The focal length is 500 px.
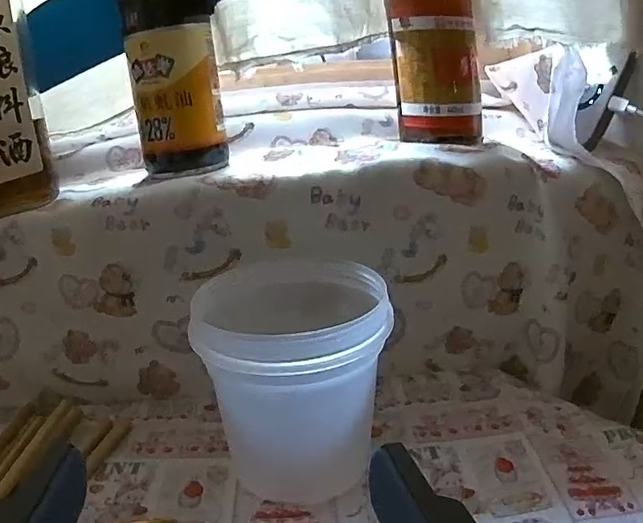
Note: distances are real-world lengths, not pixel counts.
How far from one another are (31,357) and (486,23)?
15.47 inches

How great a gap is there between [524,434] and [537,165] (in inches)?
6.62

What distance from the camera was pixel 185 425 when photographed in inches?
11.72

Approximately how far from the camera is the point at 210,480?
248mm

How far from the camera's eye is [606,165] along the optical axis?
0.969 feet

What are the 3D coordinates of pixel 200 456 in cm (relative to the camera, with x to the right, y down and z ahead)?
(-6.9, 11.5, 26.8)

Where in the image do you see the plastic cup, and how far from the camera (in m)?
[292,389], 0.201 m

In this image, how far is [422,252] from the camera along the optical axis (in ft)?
1.01

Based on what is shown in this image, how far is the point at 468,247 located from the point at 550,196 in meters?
0.07

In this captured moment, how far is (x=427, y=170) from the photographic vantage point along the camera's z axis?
11.62 inches

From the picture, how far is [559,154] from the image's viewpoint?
0.32m

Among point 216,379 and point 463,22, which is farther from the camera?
point 463,22

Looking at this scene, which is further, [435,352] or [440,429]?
[435,352]

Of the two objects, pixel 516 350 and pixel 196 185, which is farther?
pixel 516 350

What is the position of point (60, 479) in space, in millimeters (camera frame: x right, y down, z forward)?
(-52, 44, 82)

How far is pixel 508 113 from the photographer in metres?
0.40

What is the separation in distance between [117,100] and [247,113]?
0.11 metres

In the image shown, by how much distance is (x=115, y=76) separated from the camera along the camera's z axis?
0.32m
